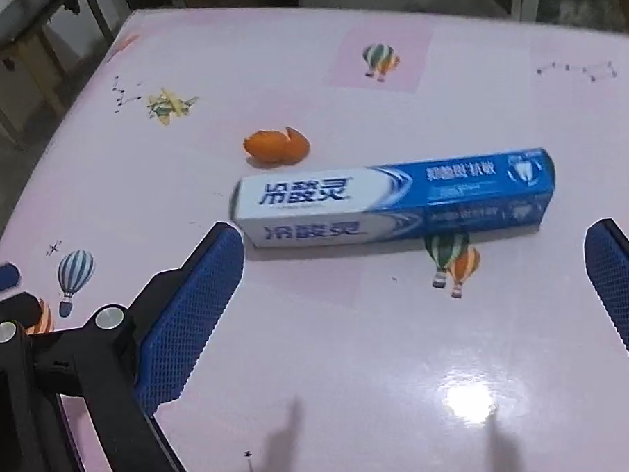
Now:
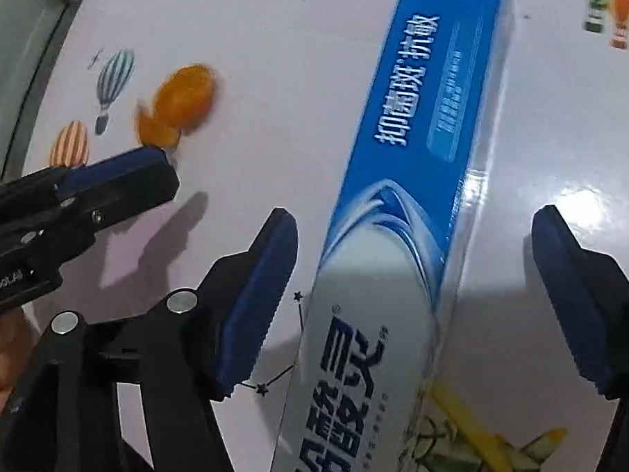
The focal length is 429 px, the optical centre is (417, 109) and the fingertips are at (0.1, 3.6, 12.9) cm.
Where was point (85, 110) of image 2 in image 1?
[47, 291]
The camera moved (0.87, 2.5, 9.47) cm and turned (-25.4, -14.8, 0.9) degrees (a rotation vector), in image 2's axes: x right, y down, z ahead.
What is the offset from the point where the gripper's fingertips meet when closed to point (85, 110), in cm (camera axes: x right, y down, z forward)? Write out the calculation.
Same point in image 1: (47, 291)
Lens distortion: too large to triangulate
Estimated depth ~ 23.2 cm
Right of the camera ~ -23.2 cm
Down from the camera ~ 0.0 cm
From the fingertips = (right, down, depth) - fingertips = (-23.2, 0.0, 23.2) - (0.1, 3.6, 12.9) = (-23.3, -3.6, 10.3) cm
Between the fingers? no
